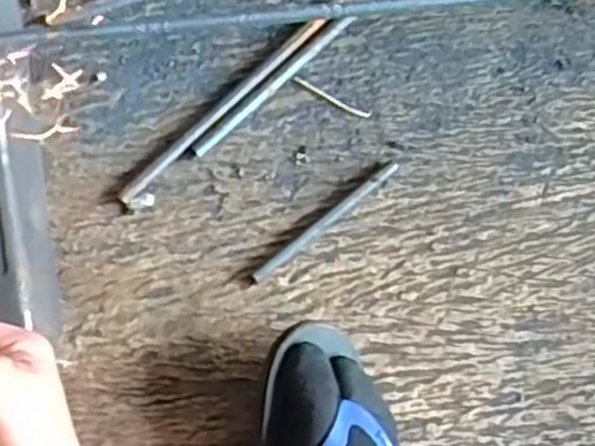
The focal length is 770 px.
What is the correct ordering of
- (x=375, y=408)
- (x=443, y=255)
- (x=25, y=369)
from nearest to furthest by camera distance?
(x=25, y=369), (x=375, y=408), (x=443, y=255)

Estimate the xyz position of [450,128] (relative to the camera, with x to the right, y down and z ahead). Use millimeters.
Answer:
(131, -81, 652)

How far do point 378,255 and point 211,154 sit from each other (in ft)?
0.526

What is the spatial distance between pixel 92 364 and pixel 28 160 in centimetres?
16.3

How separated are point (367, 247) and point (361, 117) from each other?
11.1 centimetres

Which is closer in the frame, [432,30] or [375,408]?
[375,408]

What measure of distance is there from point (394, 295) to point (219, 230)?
0.153 meters

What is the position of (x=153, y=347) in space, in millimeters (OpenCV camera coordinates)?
(-112, 97, 602)

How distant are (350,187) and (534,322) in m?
0.190

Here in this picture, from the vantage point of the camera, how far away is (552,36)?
0.675 meters

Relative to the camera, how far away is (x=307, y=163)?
0.639 m

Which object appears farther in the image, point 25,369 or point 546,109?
point 546,109

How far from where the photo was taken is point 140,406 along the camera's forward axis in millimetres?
594

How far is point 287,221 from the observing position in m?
0.625

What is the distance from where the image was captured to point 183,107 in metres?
0.634

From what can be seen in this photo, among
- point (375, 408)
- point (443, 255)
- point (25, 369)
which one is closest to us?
point (25, 369)

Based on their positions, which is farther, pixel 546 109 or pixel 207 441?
pixel 546 109

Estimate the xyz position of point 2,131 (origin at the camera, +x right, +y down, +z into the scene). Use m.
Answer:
(-0.209, -0.065, 0.553)

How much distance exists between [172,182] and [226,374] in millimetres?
160

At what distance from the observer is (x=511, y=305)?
24.86 inches

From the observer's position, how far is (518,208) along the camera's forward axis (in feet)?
2.119

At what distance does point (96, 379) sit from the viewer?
595mm

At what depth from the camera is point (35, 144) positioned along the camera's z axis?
588 millimetres
